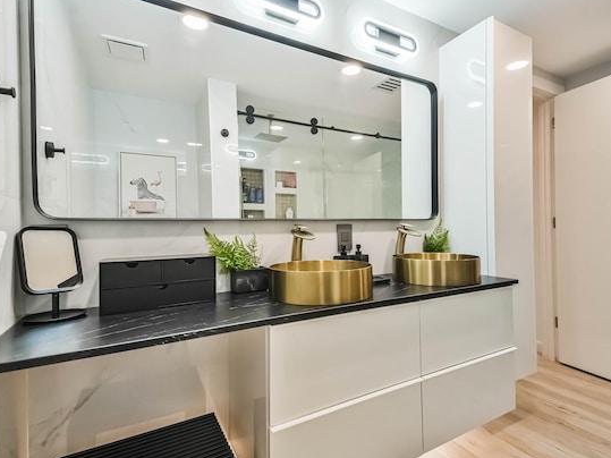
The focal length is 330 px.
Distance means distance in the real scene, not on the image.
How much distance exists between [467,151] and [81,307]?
1.89m

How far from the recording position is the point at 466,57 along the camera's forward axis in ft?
5.89

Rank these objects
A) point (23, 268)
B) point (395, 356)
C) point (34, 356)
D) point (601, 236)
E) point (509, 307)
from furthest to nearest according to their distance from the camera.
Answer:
point (601, 236), point (509, 307), point (395, 356), point (23, 268), point (34, 356)

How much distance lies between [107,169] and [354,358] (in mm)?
1033

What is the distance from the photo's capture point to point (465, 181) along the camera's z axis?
5.94ft

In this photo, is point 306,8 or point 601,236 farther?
point 601,236

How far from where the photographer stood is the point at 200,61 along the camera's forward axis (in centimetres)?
131

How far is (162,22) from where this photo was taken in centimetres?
124

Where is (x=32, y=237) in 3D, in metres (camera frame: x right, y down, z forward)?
(-0.77, 0.02, 1.00)

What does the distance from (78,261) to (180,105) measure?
63cm

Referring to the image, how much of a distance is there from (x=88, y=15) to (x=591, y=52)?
116 inches

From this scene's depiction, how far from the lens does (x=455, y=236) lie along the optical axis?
186 cm

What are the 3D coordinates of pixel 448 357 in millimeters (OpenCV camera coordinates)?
(556, 499, 1249)

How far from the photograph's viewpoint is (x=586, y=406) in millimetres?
1823

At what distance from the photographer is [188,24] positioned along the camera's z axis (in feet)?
4.19

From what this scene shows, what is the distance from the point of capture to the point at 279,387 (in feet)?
3.06

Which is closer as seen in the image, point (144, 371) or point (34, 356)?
point (34, 356)

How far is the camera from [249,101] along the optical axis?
1398 mm

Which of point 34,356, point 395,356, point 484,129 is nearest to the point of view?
point 34,356

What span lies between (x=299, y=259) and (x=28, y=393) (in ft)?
3.12

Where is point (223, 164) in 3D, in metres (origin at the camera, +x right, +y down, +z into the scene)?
(-0.32, -0.25, 1.33)

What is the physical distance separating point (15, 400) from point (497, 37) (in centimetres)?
247

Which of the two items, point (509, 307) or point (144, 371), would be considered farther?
point (509, 307)
